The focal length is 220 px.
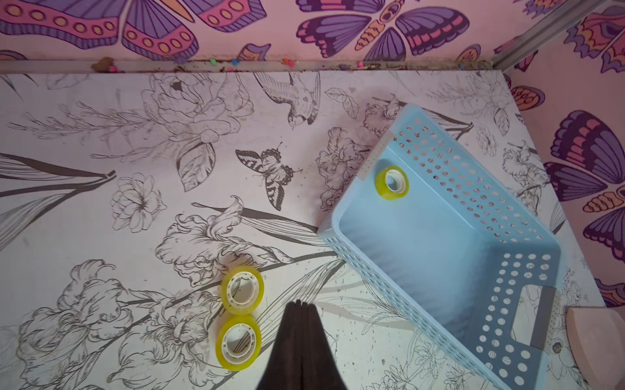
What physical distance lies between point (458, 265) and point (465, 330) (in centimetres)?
8.7

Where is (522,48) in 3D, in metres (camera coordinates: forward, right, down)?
(0.470, 0.475, -0.287)

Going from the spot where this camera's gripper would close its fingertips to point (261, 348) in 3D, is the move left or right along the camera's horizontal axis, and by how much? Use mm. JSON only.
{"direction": "left", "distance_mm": 47}

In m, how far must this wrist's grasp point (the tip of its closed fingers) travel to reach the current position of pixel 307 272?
0.197

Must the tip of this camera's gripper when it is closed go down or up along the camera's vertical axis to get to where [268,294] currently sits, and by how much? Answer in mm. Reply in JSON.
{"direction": "down", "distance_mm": 68}

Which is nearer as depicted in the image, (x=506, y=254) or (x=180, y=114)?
(x=180, y=114)

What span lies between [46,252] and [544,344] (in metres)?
0.550

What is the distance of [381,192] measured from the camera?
13.16 inches

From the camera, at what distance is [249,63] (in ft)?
1.153

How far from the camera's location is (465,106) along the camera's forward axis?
0.449 metres

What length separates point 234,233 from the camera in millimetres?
275

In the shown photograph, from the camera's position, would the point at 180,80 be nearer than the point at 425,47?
Yes

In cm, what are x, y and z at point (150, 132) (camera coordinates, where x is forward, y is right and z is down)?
(27.8, -19.2, -7.0)

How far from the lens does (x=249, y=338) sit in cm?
25.0

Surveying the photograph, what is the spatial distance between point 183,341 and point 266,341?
3.49 inches

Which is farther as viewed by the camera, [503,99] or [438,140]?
[503,99]

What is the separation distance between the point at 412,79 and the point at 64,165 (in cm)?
54.5

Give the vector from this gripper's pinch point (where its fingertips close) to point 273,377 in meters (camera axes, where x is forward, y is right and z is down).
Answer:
(-0.038, -0.008, -0.004)

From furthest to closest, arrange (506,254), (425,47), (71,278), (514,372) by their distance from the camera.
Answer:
(425,47) > (506,254) > (514,372) > (71,278)

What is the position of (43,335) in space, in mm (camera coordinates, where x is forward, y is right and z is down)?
(208, -246, 129)

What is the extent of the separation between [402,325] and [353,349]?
0.078 meters

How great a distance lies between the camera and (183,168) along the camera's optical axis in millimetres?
278

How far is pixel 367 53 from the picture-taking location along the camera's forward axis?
40.6 cm

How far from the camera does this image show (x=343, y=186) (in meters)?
0.331

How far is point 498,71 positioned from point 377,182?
0.462 meters

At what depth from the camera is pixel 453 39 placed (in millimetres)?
425

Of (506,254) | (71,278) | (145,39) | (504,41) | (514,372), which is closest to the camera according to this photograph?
(71,278)
